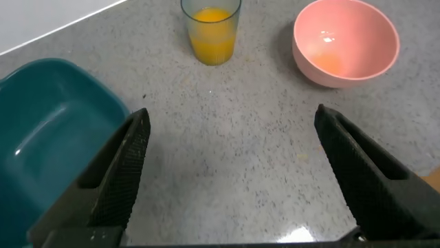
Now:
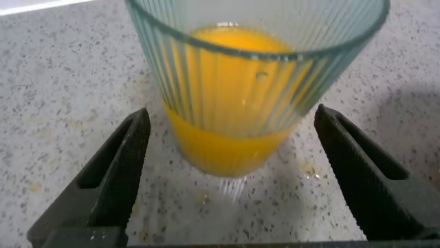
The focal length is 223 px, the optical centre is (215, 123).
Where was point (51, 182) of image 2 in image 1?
[153, 74]
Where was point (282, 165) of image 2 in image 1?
[237, 59]
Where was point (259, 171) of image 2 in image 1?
[227, 62]
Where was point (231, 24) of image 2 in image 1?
[209, 6]
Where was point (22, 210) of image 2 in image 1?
[147, 83]
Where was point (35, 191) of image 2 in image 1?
[149, 78]
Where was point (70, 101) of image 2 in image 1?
[148, 46]
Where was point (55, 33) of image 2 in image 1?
[128, 15]
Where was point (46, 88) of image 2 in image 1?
[136, 42]
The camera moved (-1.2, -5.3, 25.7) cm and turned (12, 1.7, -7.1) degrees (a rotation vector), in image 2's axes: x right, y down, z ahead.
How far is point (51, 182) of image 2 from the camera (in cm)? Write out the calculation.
In image 1: (153, 74)
Lens distortion: small
Corrected for the turn = (153, 74) rotated by (-12, -1.7, 7.1) degrees = (151, 114)
Parallax in x = 151 - 51 = 100 px
Pixels from centre = 151 - 215 = -64 px
Depth = (focal length * move right - pixels from centre * move ahead) / parallax = (223 * (-1.2) - (-64) * 25.7) / 100 = (-267.6 - (-1644.8)) / 100 = 1377.2 / 100 = 13.8 cm
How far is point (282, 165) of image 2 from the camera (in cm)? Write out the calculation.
In image 1: (237, 59)
Lens distortion: small
Corrected for the turn = (237, 59) rotated by (-12, -1.7, 7.1) degrees = (234, 110)
Parallax in y = 110 - 165 = -55 px
Pixels from centre = 110 - 123 = -13 px
Depth = (focal length * move down - pixels from centre * move ahead) / parallax = (223 * (-5.3) - (-13) * 25.7) / (-55) = (-1181.9 - (-334.1)) / (-55) = -847.8 / (-55) = 15.4 cm
